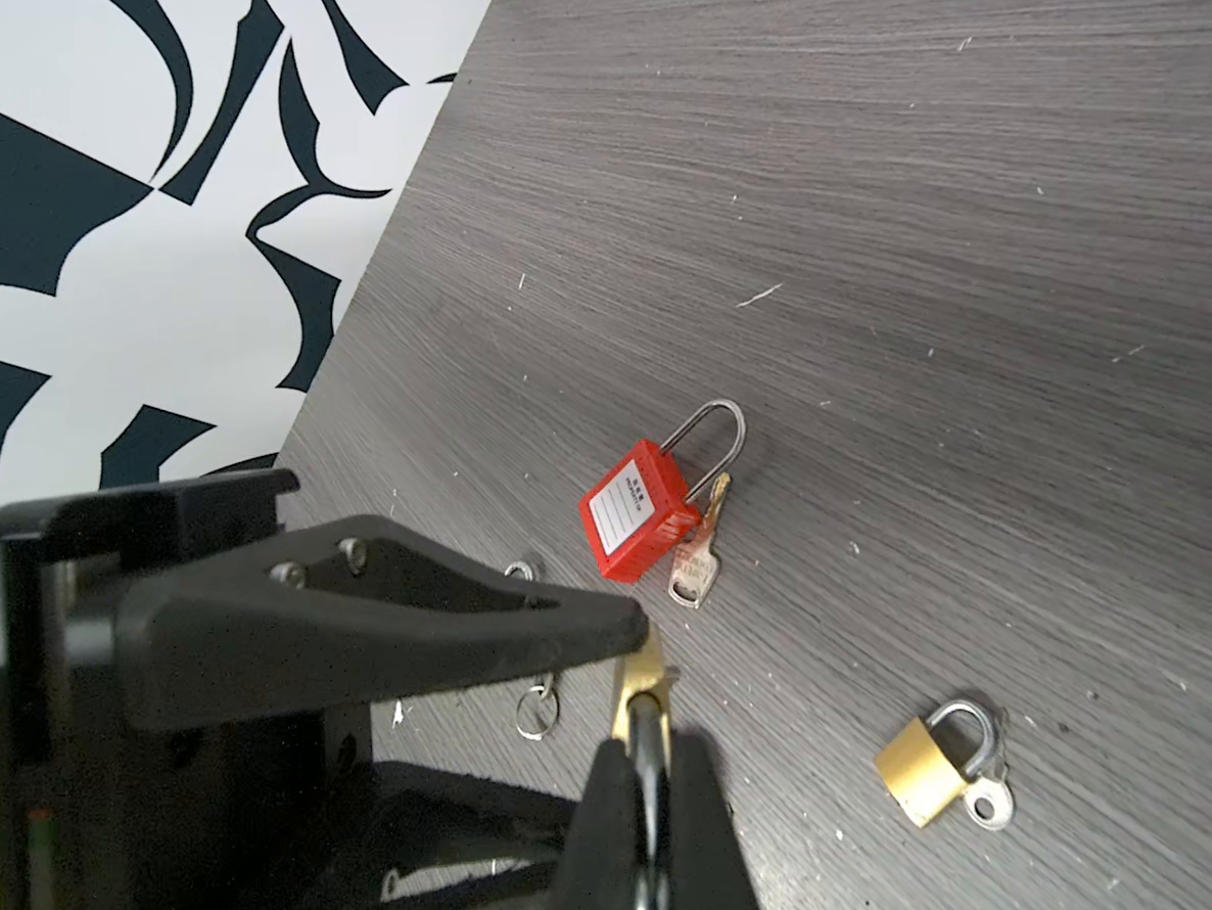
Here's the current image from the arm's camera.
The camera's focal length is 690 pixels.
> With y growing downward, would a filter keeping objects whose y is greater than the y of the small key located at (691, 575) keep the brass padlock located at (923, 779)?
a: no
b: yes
b
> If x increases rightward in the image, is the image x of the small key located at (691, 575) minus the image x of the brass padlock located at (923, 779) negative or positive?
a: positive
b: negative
b
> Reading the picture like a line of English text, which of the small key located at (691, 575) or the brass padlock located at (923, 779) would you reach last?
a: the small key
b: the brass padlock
b
